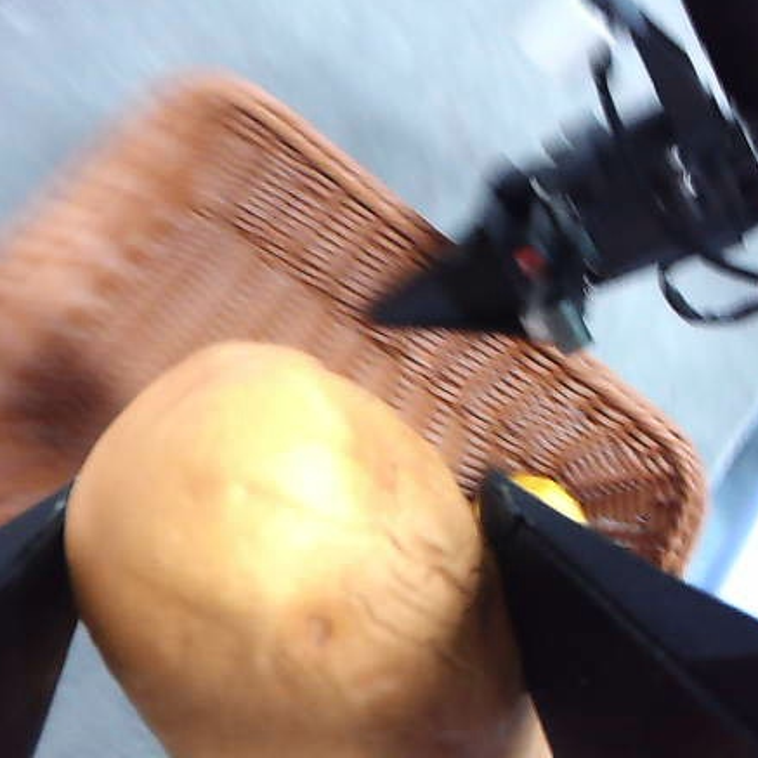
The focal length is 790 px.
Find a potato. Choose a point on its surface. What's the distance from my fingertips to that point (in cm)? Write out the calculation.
Where the fingertips would meet: at (288, 502), depth ≈ 13.3 cm
Potato: at (285, 569), depth ≈ 9.1 cm
Forward = object depth − fingertip depth = 9.1 − 13.3 = -4.2 cm
Right of the fingertips ≈ 0.0 cm
Down from the fingertips ≈ -0.1 cm
Straight-line distance = √(forward² + right² + down²) = √((-4.2)² + 0.0² + (-0.1)²) = 4.2 cm
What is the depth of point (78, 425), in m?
0.333
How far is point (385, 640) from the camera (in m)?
0.093
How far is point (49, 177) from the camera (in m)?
0.444
